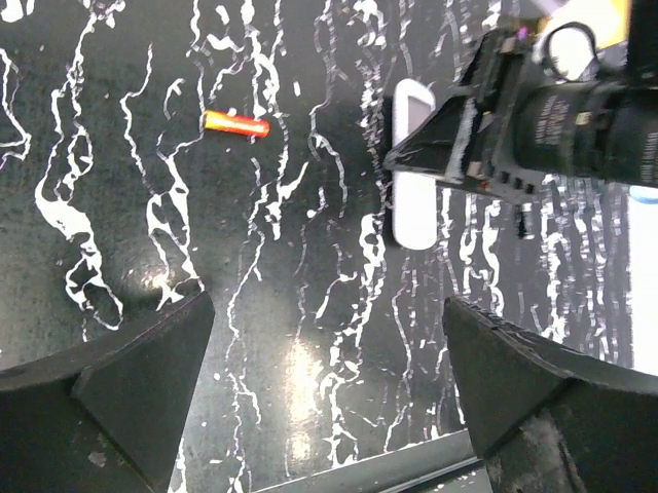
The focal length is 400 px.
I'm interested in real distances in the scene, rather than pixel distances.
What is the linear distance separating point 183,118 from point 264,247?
0.099 meters

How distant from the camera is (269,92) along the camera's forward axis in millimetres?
290

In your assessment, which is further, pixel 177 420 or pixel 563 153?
pixel 563 153

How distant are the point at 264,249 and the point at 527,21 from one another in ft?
1.547

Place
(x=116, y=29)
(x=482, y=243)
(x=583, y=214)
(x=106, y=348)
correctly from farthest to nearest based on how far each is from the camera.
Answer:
(x=583, y=214), (x=482, y=243), (x=116, y=29), (x=106, y=348)

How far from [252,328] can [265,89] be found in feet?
0.557

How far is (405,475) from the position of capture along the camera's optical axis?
1.172ft

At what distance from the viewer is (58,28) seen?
21.7cm

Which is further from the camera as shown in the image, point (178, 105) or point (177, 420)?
point (178, 105)

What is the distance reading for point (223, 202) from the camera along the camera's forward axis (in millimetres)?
267

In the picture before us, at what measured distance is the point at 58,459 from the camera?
0.222ft

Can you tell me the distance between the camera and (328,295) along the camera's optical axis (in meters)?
0.312

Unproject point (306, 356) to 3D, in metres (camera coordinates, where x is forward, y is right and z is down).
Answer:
(0.298, -0.018, 0.079)

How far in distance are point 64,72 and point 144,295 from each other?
131 millimetres

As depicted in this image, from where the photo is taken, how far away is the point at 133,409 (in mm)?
91

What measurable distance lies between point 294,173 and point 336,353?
5.63 inches

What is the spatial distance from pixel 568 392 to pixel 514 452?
0.096ft

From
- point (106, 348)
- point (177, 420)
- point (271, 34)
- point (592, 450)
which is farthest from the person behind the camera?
point (271, 34)

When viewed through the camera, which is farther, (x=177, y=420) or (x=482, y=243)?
(x=482, y=243)

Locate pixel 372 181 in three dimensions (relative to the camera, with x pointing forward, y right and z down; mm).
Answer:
(343, 36, -59)

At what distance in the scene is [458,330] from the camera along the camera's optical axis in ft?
0.434

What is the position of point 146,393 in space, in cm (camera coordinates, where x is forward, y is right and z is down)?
(9.7, -4.5, 3.5)

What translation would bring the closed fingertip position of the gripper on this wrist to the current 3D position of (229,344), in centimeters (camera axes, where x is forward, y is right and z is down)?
(11.6, -6.5, 4.3)

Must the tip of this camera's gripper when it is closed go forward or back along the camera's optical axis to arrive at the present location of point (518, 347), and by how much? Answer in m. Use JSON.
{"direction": "back", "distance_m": 0.057}

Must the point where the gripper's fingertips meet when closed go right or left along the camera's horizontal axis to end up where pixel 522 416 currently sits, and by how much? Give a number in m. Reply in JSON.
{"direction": "right", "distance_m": 0.044}

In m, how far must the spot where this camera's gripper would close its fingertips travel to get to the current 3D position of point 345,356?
0.182

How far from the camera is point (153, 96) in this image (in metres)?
0.244
